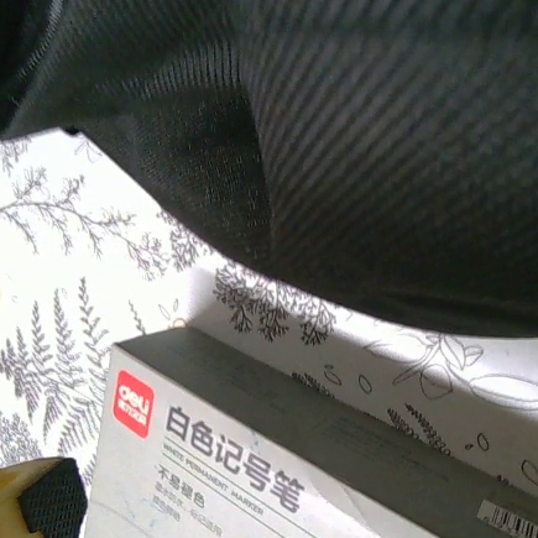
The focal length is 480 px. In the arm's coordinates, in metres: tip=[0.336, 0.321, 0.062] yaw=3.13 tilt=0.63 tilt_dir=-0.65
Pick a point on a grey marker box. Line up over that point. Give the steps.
Grey marker box: pixel (283, 480)
Where the gripper would land: (400, 408)
Offset right in the picture ≈ -0.017 m
Offset up in the picture ≈ -0.010 m
Picture right, in the arm's axes = (cos(yaw), sin(yaw)) = (cos(3.13), sin(3.13)) = (-1.000, 0.012)
Picture up, in the arm's axes = (-sin(yaw), cos(yaw)) = (-0.012, -1.000)
Move = offset right * picture right + offset up * picture up = -0.017 * (-1.000, 0.012) + (-0.010) * (-0.012, -1.000) = (0.017, 0.010) m
Goal = tip + move = (0.336, 0.321) + (0.017, 0.010) = (0.353, 0.331) m
Length of the move = sqrt(0.017^2 + 0.010^2) = 0.01972 m
Lined up already (within 0.02 m)? 0.01972 < 0.02, so yes
